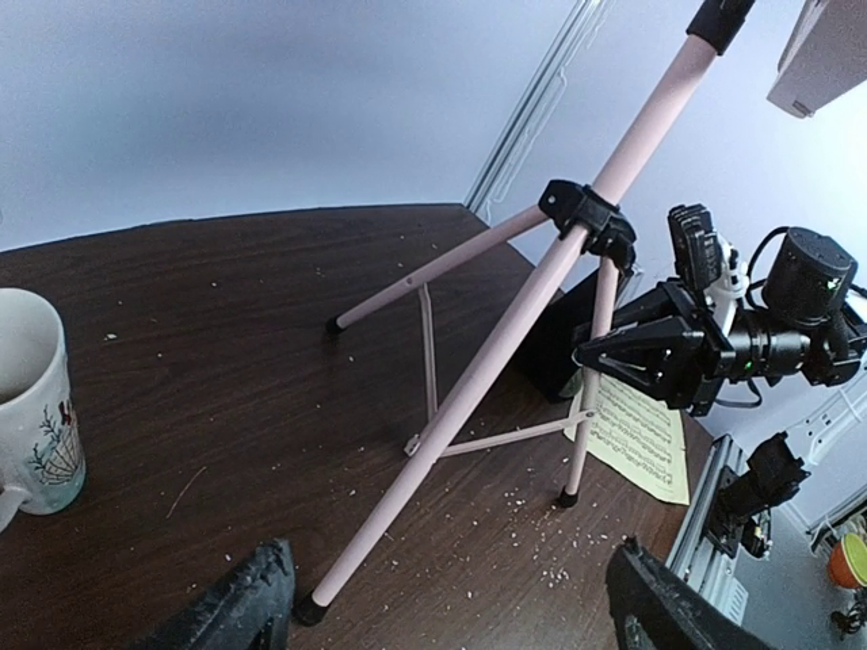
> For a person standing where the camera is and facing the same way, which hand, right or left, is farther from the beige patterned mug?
right
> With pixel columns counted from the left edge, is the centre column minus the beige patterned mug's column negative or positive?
positive
